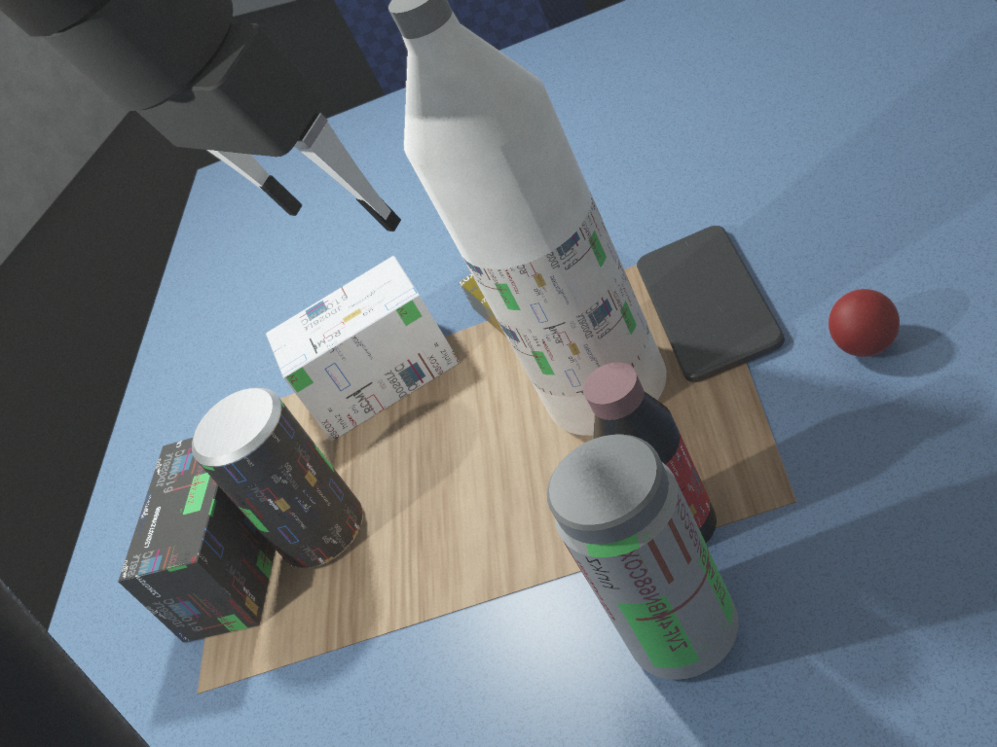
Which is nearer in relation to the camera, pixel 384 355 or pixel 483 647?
pixel 483 647

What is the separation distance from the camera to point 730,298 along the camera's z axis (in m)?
0.80

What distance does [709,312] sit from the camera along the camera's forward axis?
2.607 ft

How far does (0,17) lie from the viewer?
10.802ft

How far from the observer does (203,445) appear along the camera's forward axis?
2.380ft

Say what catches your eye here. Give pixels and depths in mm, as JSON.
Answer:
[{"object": "box", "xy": [360, 348], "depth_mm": 839}, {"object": "jar", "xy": [644, 555], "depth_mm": 538}]

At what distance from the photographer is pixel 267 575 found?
2.607 ft

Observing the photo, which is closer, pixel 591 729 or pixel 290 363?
pixel 591 729

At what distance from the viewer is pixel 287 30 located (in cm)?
363.9

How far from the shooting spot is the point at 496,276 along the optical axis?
0.68 meters

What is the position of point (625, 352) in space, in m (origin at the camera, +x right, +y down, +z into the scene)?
(0.082, -0.013, 0.730)

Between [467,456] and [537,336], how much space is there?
0.440 feet

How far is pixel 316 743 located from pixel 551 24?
5.273 ft

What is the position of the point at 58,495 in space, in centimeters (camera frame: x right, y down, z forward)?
(-90.6, 25.2, 233.9)

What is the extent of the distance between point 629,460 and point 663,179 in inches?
17.74

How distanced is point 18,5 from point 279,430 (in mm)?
323

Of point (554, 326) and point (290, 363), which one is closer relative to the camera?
point (554, 326)

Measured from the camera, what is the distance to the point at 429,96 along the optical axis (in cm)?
61.4
